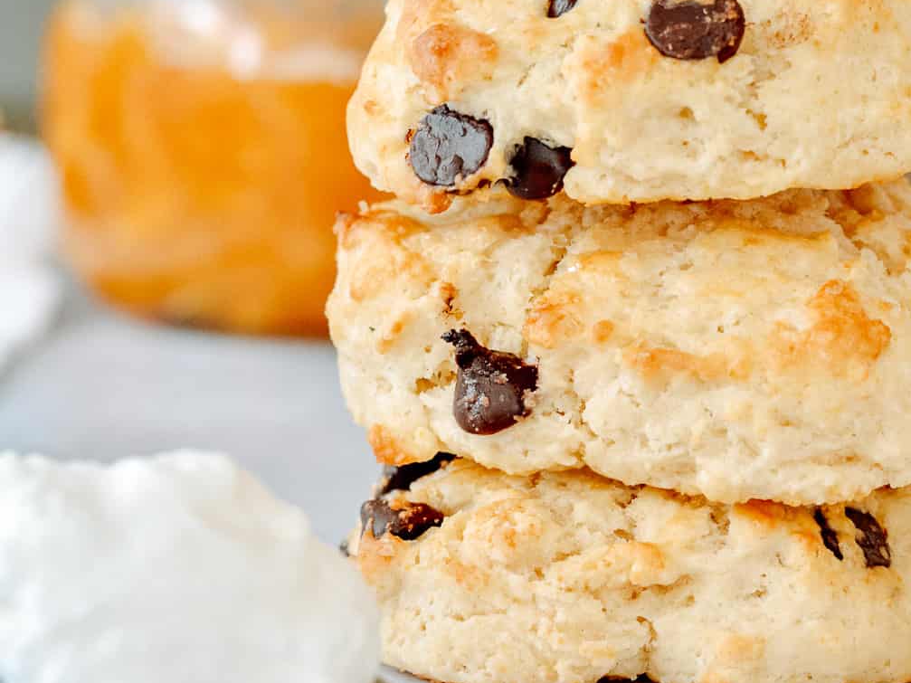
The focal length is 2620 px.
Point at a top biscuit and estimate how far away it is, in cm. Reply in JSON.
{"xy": [662, 50], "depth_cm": 26.1}
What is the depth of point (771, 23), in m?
0.263
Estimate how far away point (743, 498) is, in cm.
26.4
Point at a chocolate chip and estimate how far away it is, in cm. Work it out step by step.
Location: (488, 384)
Endpoints: (467, 330), (505, 428)
Apparent span = sqrt((505 - 467)^2 + (428 - 330)^2) = 105 px
Actual span: about 1.1 cm
Depth = focal length * actual span / apparent span = 2620 * 1.1 / 105 = 27.4 cm
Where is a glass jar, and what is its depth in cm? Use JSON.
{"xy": [250, 31], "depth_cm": 43.3}
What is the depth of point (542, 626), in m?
0.270
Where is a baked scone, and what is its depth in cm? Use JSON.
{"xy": [689, 577], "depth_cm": 27.2}
